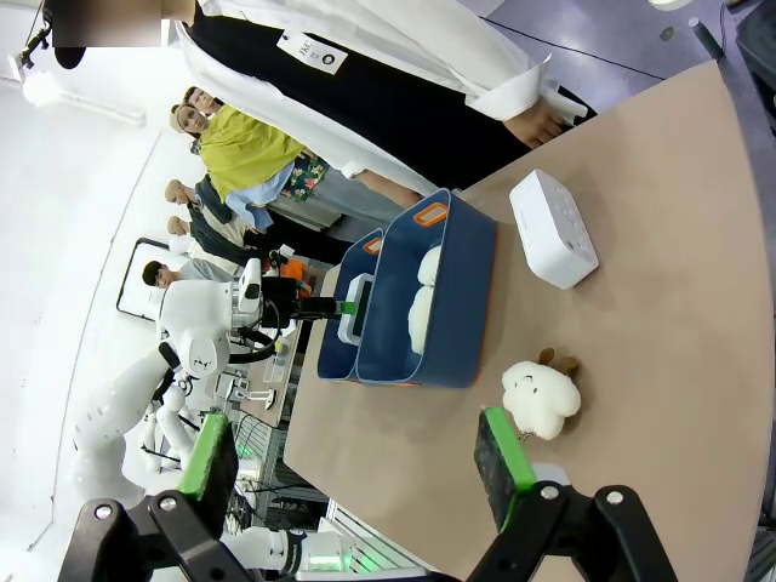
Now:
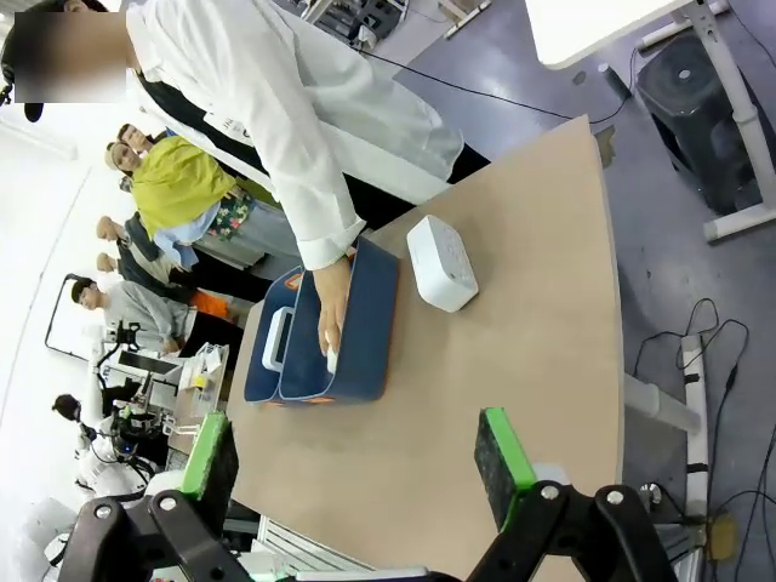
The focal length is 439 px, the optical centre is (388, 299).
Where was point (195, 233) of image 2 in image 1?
[269, 194]
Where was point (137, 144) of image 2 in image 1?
[205, 107]
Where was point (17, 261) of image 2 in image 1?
[87, 228]
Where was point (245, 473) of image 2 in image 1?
[315, 451]
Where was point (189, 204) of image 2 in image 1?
[261, 165]
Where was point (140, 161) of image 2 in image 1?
[207, 123]
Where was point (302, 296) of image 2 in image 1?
[383, 262]
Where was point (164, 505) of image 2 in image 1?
on the gripper
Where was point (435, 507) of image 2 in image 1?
hidden
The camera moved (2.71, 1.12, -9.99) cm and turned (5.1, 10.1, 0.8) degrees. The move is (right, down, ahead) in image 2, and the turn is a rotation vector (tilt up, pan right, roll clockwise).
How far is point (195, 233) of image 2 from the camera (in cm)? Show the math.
Same point in image 1: (269, 194)
Lens distortion: too large to triangulate
Depth by eye ≈ 220.5 cm
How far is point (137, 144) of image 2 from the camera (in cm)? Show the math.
Same point in image 1: (205, 107)
Lens distortion: too large to triangulate
Depth by eye ≈ 228.7 cm
